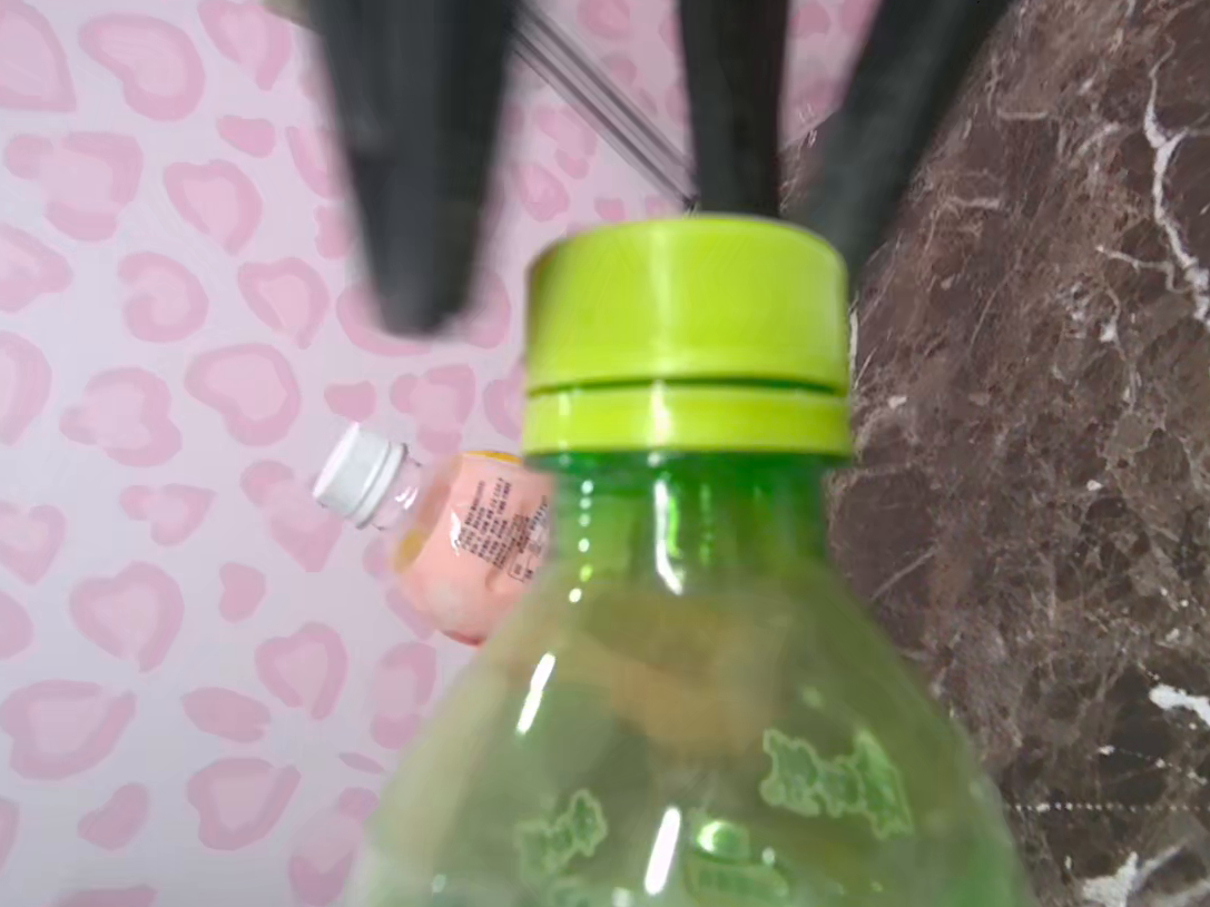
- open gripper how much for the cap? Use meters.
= 0.017
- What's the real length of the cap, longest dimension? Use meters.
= 0.027
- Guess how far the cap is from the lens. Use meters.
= 0.056
